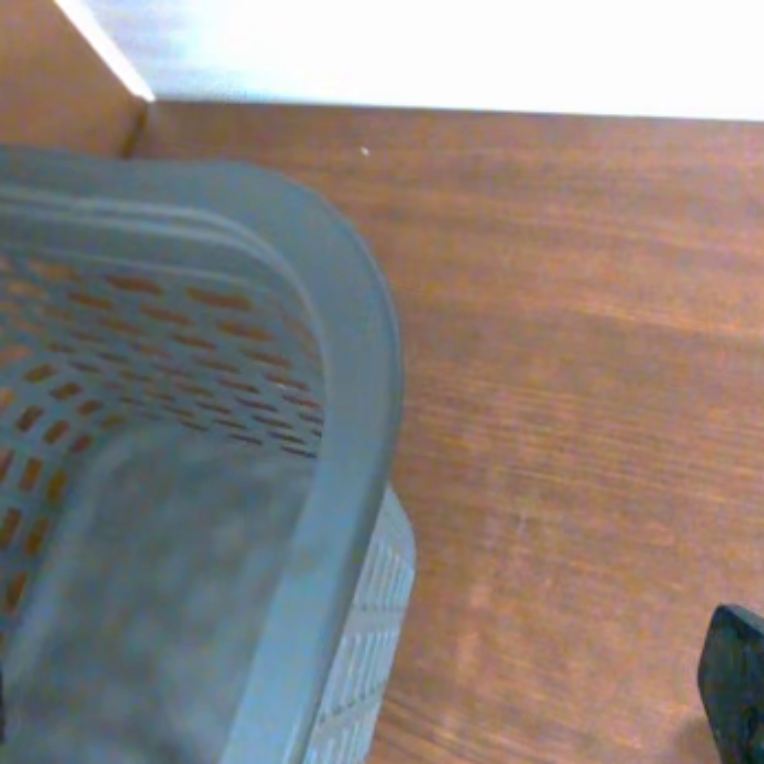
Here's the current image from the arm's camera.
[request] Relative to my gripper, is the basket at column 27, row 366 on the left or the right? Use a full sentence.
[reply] Measured against the claw, the basket at column 27, row 366 lies left.
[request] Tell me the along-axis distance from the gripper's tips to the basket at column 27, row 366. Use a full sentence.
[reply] The axial distance from the jaws to the basket at column 27, row 366 is 0.283 metres.
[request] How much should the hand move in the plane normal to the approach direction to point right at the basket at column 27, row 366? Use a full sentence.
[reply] The alignment correction needed for the basket at column 27, row 366 in gripper coordinates is 0.178 metres left and 0.082 metres down.
